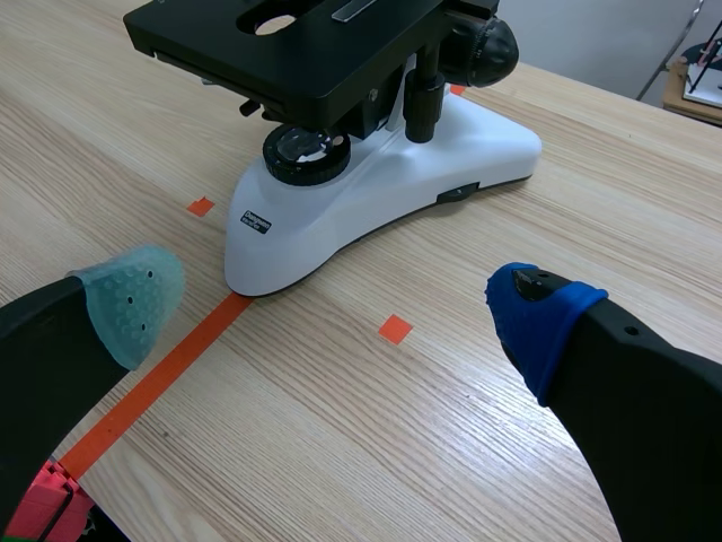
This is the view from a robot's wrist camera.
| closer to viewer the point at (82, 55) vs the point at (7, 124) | The point at (7, 124). |
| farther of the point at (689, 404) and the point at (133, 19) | The point at (133, 19). |
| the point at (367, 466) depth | 27.6 cm. |
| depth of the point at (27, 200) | 41.0 cm. |
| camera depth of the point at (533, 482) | 26.9 cm. |
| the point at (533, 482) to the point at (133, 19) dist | 35.0 cm. |
